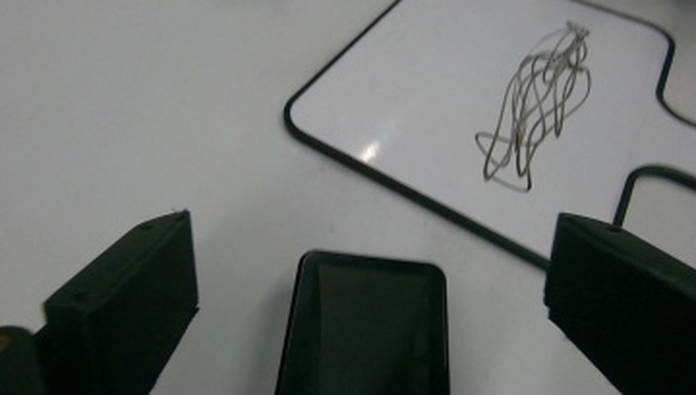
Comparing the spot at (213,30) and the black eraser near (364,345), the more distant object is the spot at (213,30).
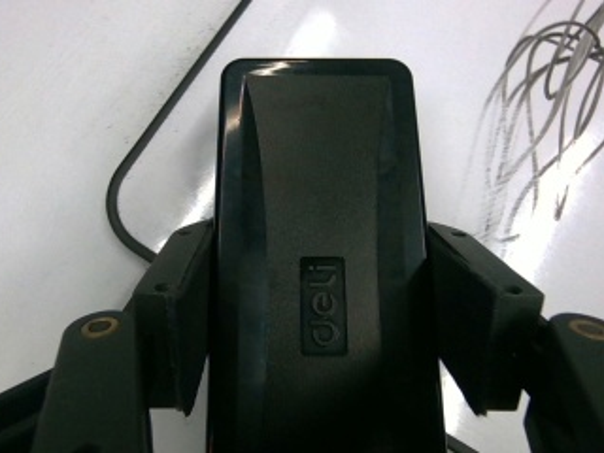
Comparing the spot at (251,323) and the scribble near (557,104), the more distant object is the scribble near (557,104).
